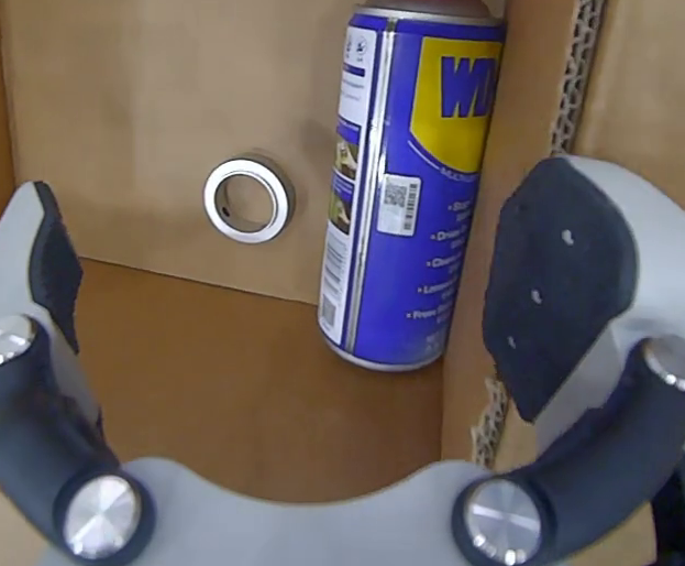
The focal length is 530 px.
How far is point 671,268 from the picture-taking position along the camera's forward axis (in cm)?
7.9

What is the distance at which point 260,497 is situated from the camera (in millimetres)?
217

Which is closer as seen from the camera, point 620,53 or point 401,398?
point 620,53

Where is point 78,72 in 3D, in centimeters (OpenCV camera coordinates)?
(-16.1, -12.2, 28.7)

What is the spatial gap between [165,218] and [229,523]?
0.28 meters

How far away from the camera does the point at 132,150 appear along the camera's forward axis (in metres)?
0.30

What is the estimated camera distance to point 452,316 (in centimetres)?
25.3

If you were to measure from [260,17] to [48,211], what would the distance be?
0.634 feet

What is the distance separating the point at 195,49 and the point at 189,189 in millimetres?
84

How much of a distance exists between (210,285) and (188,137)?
97 millimetres

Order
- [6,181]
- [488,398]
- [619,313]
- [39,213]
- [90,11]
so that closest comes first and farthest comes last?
[619,313], [39,213], [488,398], [90,11], [6,181]

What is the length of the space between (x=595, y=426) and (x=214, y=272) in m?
0.29

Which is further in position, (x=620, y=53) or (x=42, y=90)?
(x=42, y=90)

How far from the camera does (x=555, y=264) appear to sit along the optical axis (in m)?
0.10

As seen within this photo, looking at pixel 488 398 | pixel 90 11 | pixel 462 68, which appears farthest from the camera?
pixel 90 11

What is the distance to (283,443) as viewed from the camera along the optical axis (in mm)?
242

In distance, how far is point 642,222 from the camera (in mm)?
83

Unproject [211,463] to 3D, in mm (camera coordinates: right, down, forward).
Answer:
(-55, 72, 229)

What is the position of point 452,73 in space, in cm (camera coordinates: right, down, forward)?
(4.0, -7.8, 18.9)

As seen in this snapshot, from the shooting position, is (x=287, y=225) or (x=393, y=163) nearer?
(x=393, y=163)

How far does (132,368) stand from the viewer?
0.886 feet

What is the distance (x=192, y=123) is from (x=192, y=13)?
0.203ft

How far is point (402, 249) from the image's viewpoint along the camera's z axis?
0.23 meters
